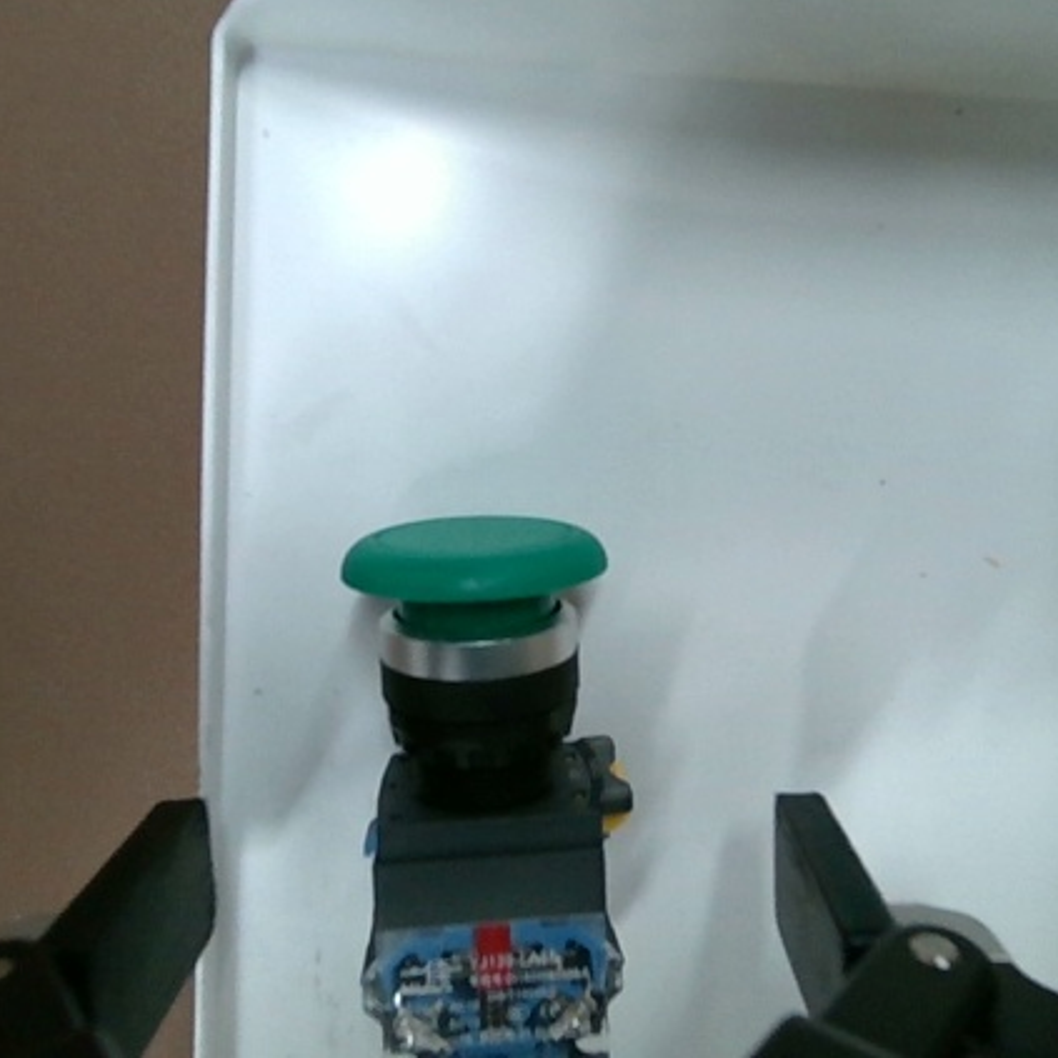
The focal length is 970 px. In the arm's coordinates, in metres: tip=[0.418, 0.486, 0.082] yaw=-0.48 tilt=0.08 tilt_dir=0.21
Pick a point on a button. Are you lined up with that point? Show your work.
Button: pixel (478, 734)
Going straight down, the gripper lands at: (492, 813)
Gap right in the image ~ -0.002 m
Gap up in the image ~ 0.024 m
Image right, in the arm's axes = (cos(yaw), sin(yaw)) = (cos(-0.48), sin(-0.48)) = (0.887, -0.462)
Image up, in the arm's axes = (-sin(yaw), cos(yaw)) = (0.462, 0.887)
Move = gap right * image right + gap up * image up = -0.002 * (0.887, -0.462) + 0.024 * (0.462, 0.887) = (0.009, 0.022) m
New position = tip + move = (0.418, 0.486) + (0.009, 0.022) = (0.427, 0.508) m
Distance to move = sqrt(0.009**2 + 0.022**2) = 0.024 m
Lined up (within 0.02 m)? 0.024 >= 0.02, so no
